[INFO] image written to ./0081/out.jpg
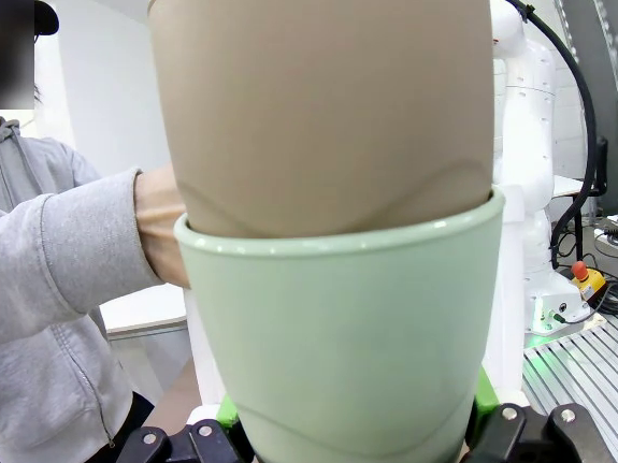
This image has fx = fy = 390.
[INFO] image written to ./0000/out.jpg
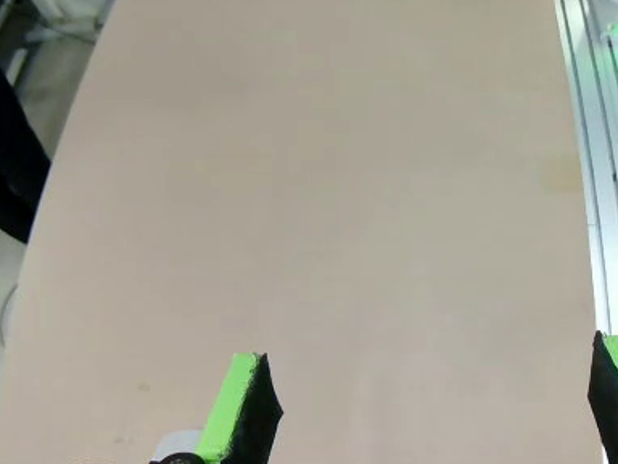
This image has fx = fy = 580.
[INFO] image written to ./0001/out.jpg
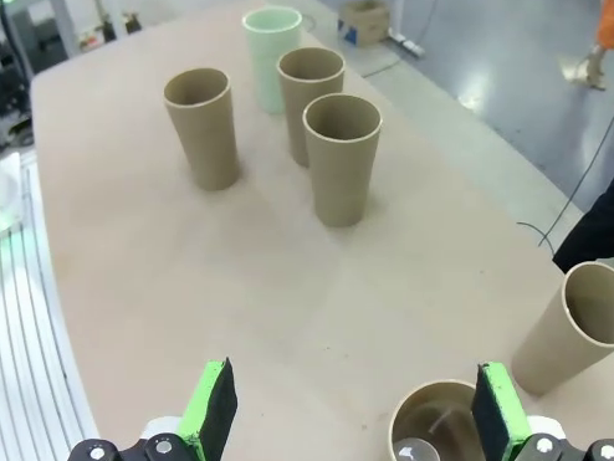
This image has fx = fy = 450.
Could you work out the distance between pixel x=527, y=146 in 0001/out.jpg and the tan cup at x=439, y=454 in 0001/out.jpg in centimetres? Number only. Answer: 198.0
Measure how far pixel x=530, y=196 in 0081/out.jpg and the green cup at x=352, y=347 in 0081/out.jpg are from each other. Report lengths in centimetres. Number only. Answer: 71.2
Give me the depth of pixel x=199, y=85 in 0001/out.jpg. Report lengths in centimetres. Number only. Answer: 57.5
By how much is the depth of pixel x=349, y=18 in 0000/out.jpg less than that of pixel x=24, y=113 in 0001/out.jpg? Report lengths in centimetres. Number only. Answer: 144.4
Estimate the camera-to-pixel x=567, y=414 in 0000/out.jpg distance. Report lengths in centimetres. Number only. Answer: 43.9
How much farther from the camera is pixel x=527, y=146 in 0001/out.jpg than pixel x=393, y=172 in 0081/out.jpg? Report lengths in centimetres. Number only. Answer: 195.8
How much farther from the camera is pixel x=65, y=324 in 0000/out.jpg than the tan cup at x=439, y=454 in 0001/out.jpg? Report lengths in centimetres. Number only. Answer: 16.9
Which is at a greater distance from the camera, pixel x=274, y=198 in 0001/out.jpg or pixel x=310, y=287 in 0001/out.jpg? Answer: pixel x=274, y=198 in 0001/out.jpg
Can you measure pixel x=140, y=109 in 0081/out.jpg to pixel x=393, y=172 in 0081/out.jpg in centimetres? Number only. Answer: 284.2
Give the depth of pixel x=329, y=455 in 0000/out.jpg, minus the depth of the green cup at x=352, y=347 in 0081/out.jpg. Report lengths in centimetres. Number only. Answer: 40.6
